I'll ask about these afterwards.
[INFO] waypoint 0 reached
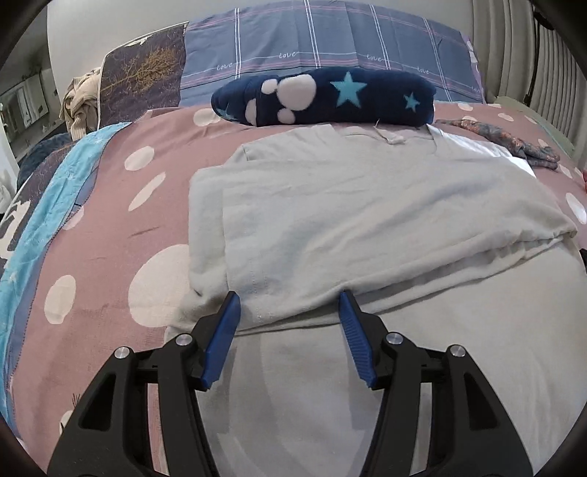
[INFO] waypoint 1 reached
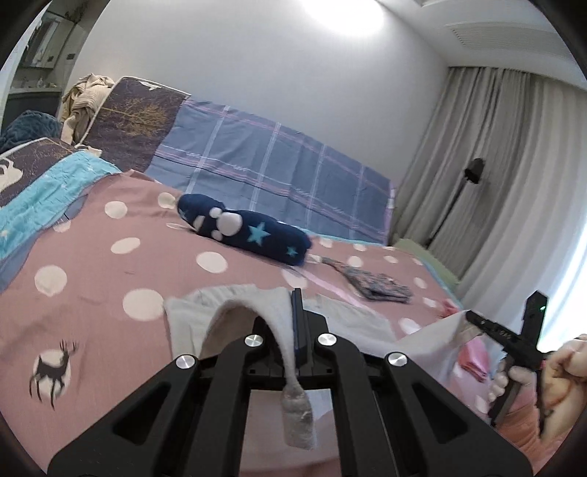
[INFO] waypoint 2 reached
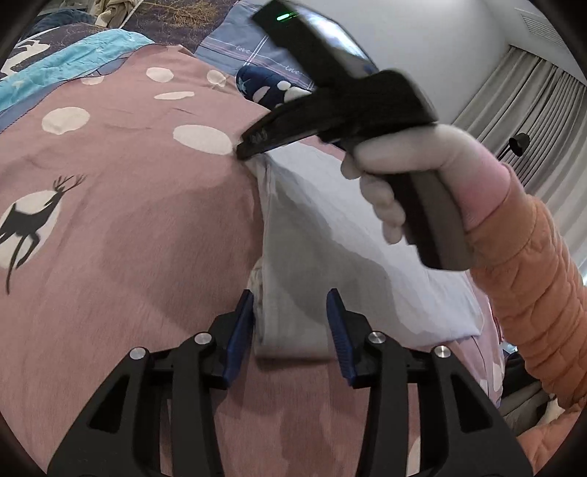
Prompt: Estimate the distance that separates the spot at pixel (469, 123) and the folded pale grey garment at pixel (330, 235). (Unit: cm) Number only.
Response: 197.0

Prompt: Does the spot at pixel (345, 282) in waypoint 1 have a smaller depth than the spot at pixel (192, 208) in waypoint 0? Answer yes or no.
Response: no

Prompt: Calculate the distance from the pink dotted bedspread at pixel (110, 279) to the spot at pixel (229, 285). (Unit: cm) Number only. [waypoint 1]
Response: 22.9

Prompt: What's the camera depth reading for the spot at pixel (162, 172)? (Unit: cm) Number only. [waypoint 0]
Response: 28.3

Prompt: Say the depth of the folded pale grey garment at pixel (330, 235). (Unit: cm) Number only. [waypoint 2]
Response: 19.5

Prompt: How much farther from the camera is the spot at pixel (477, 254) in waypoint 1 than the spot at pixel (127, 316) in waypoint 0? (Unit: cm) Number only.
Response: 96.1

